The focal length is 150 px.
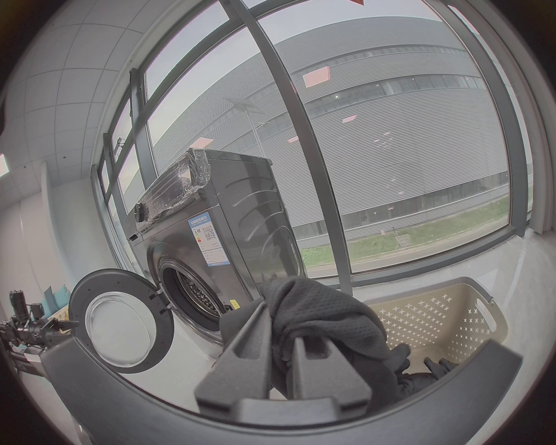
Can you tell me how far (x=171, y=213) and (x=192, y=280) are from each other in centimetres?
19.2

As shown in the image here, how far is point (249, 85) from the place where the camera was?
767 millimetres

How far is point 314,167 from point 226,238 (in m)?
0.546

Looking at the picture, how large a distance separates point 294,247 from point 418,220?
2.508ft

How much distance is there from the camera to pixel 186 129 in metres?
1.020

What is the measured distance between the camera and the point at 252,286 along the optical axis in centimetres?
31.8

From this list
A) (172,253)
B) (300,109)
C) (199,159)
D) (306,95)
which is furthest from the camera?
(306,95)

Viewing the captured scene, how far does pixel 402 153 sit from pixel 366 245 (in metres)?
0.571

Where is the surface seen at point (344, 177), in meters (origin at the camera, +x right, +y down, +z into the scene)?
(0.362, -0.246, 0.774)

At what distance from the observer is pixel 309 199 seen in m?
0.853

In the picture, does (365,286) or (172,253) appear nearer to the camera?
(172,253)

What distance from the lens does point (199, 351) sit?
683 mm

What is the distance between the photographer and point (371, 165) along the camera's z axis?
2.310 feet

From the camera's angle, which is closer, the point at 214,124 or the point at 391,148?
the point at 391,148

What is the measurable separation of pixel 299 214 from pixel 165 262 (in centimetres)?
71.8

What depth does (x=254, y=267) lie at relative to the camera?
1.117 ft

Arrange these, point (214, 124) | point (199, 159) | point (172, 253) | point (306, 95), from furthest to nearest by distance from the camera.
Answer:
1. point (214, 124)
2. point (306, 95)
3. point (172, 253)
4. point (199, 159)

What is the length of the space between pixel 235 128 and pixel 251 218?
2.701ft

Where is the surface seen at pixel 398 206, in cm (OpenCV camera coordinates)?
(67.5, -8.5, 71.3)

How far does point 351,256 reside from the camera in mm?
891

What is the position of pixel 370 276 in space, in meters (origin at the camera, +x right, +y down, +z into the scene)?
(0.573, 0.345, 0.821)

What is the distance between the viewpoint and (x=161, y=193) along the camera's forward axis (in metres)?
0.298

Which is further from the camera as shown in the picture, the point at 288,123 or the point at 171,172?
the point at 288,123
